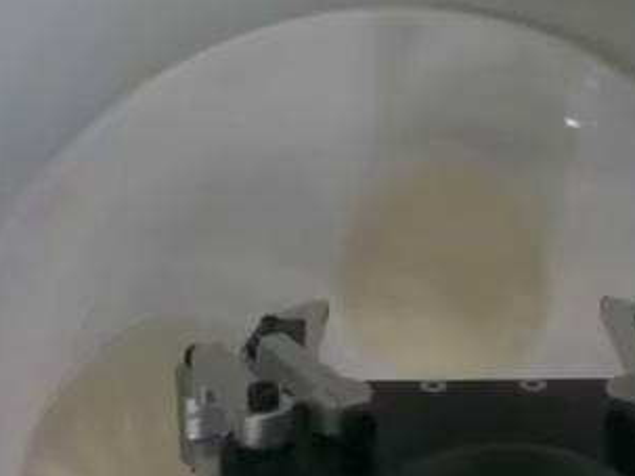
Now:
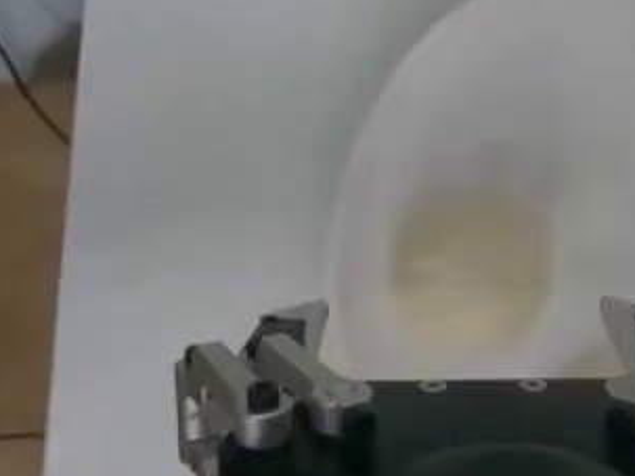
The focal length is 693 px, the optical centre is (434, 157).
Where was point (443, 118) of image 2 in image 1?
[137, 230]
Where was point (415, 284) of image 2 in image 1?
[86, 460]
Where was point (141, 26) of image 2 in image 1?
out of view
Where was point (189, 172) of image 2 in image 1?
out of view
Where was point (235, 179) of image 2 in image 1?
out of view
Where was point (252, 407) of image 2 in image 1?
on the gripper
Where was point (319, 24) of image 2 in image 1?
out of view
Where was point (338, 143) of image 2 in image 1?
out of view
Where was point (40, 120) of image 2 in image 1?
out of view
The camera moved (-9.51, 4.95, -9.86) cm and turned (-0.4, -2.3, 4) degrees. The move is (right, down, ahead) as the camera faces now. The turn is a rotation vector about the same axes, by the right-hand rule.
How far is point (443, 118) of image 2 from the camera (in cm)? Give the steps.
In image 1: (137, 230)
Lens distortion: small
With the camera's turn undone = (137, 230) rotated by (0.4, 2.3, -4) degrees = (175, 243)
Parallax in x = 175 − 443 = -268 px
Pixels from centre = 175 − 434 = -259 px
Depth = (focal length × move right − pixels from centre × move ahead) ÷ parallax = (693 × (-9.51) − (-259) × (-9.86)) ÷ (-268) = (-6590.43 − 2553.74) ÷ (-268) = -9144.17 ÷ (-268) = 34.1 cm
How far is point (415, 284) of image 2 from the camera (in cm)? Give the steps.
In image 1: (86, 460)
Lens distortion: small
With the camera's turn undone = (86, 460) rotated by (0.4, 2.3, -4) degrees = (142, 471)
Parallax in x = 142 − 415 = -273 px
Pixels from centre = 142 − 434 = -292 px
Depth = (focal length × move right − pixels from centre × move ahead) ÷ parallax = (693 × (-9.51) − (-292) × (-9.86)) ÷ (-273) = (-6590.43 − 2879.12) ÷ (-273) = -9469.55 ÷ (-273) = 34.7 cm
